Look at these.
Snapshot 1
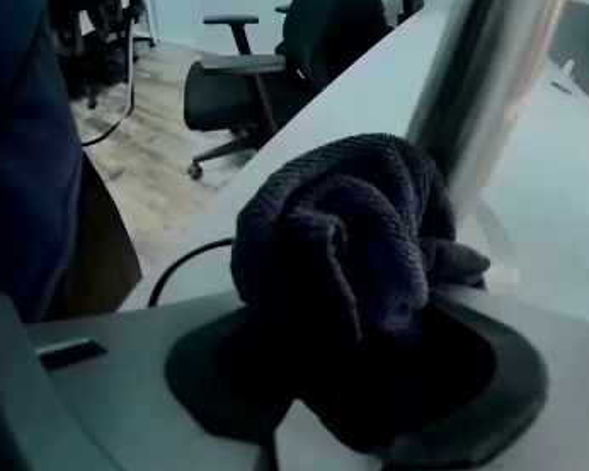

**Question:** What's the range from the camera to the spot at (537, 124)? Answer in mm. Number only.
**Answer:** 261

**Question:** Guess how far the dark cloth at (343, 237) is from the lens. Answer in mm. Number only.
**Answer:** 80

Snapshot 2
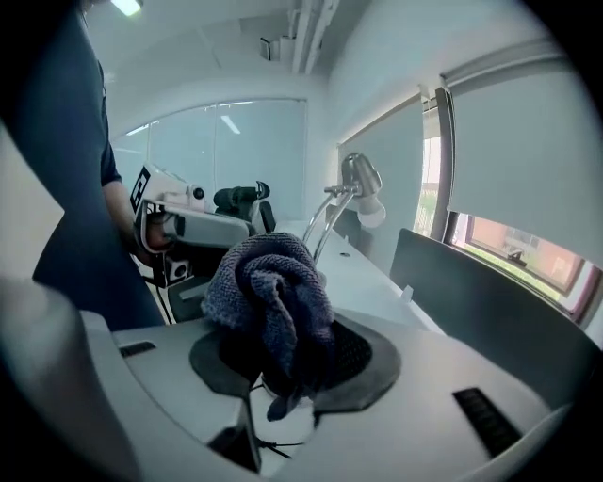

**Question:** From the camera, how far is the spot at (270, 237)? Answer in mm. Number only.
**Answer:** 88

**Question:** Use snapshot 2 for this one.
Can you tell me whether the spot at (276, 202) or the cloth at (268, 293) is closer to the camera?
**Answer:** cloth at (268, 293)

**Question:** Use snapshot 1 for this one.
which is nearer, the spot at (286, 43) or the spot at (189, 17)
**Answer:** spot at (286, 43)

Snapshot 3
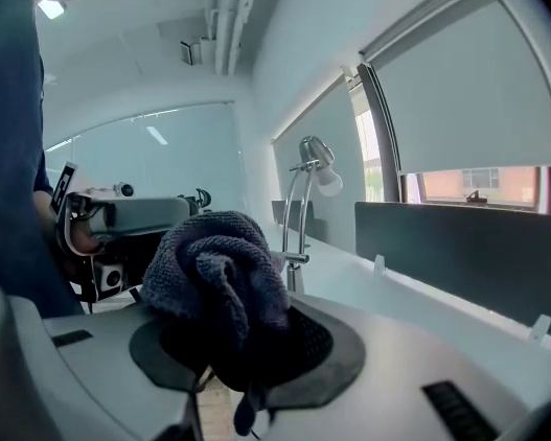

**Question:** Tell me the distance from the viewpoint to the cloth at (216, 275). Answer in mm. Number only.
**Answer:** 69

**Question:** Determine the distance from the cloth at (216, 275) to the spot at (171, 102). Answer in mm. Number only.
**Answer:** 2240

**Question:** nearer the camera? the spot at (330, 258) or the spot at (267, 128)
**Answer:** spot at (330, 258)

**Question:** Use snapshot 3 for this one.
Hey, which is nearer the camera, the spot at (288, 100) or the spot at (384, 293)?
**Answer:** spot at (384, 293)

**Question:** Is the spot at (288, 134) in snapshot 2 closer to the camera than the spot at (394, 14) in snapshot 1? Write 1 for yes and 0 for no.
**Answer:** 0

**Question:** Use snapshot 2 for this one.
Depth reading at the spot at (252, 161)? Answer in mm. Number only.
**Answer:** 1543

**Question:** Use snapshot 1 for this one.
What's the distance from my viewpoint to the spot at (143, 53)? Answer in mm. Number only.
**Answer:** 2354

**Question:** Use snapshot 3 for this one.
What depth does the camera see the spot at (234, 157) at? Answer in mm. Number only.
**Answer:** 1736

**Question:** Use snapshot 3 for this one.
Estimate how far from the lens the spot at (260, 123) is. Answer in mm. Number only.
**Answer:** 1703

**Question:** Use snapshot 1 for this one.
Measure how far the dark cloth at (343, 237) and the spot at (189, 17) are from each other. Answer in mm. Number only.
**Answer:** 3015

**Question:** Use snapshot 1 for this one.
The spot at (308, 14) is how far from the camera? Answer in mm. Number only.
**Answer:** 705

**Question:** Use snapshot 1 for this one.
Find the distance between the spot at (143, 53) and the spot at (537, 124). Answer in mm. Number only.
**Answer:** 3491

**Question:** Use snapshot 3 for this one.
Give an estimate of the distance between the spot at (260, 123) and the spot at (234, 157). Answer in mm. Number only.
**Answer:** 520

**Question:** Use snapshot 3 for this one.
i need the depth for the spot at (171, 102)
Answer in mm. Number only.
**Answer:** 1345

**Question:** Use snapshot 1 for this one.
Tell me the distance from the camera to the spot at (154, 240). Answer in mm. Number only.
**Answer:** 1191

